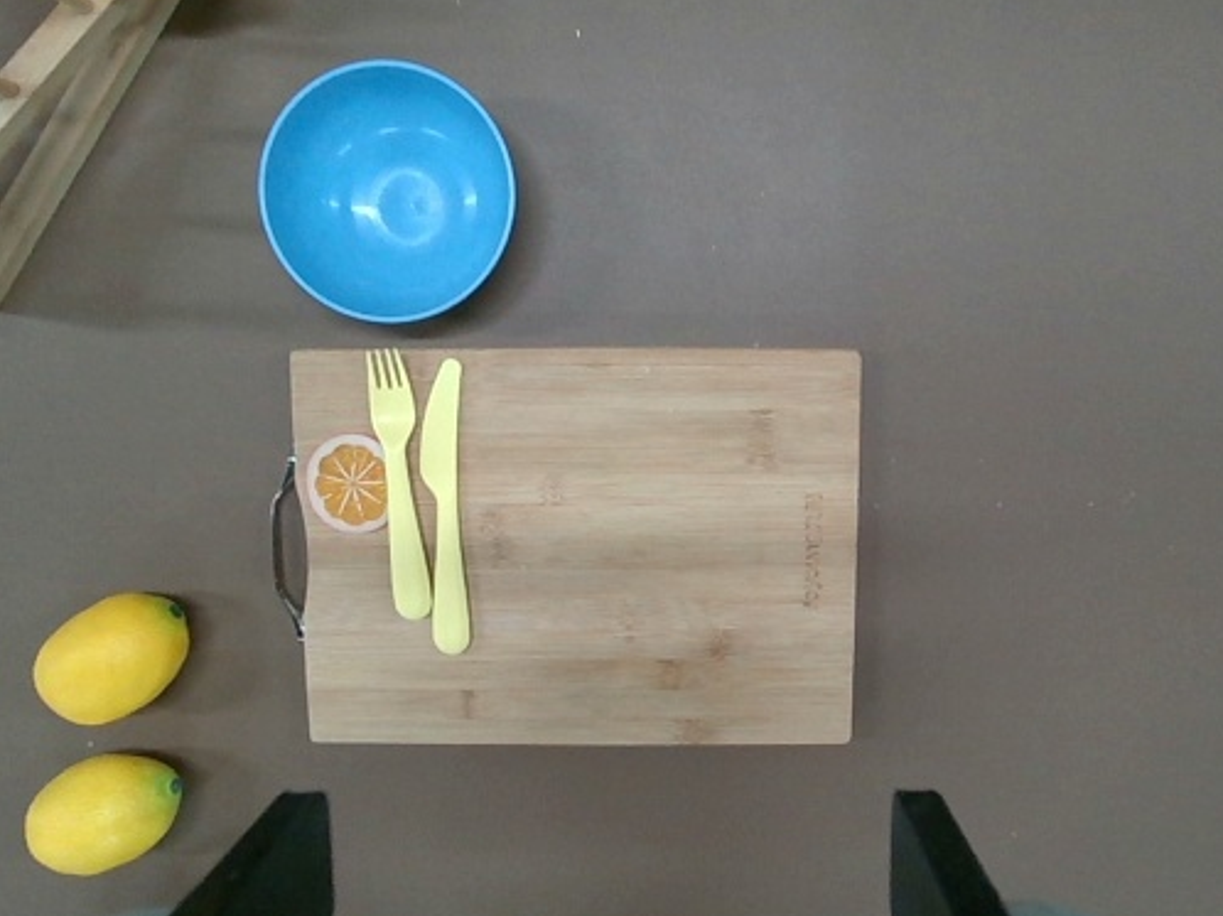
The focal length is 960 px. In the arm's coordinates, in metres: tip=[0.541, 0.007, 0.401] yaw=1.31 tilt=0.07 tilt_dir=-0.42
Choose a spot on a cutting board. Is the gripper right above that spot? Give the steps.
Cutting board: at (661, 497)
Where the gripper would land: (663, 455)
Gap right in the picture ≈ -0.002 m
Gap up in the picture ≈ -0.024 m
Picture right, in the arm's axes = (cos(yaw), sin(yaw)) = (cos(1.31), sin(1.31)) = (0.258, 0.966)
Picture up, in the arm's axes = (-sin(yaw), cos(yaw)) = (-0.966, 0.258)
Move = gap right × picture right + gap up × picture up = -0.002 × (0.258, 0.966) + (-0.024) × (-0.966, 0.258) = (0.023, -0.008) m
New position = tip + move = (0.541, 0.007) + (0.023, -0.008) = (0.564, -0.001) m
Length of the move = √(0.023² + (-0.008)²) = 0.024 m
Lined up (within 0.02 m)? 0.024 ≥ 0.02, so no
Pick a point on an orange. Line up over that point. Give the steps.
Orange: at (347, 472)
Where the gripper would land: (663, 455)
Gap right in the picture ≈ -0.184 m
Gap up in the picture ≈ -0.007 m
Picture right, in the arm's axes = (cos(yaw), sin(yaw)) = (cos(1.31), sin(1.31)) = (0.258, 0.966)
Picture up, in the arm's axes = (-sin(yaw), cos(yaw)) = (-0.966, 0.258)
Move = gap right × picture right + gap up × picture up = -0.184 × (0.258, 0.966) + (-0.007) × (-0.966, 0.258) = (-0.041, -0.180) m
New position = tip + move = (0.541, 0.007) + (-0.041, -0.180) = (0.500, -0.173) m
Length of the move = √((-0.041)² + (-0.180)²) = 0.185 m
Lined up before the move (within 0.02 m)? 0.185 ≥ 0.02, so no
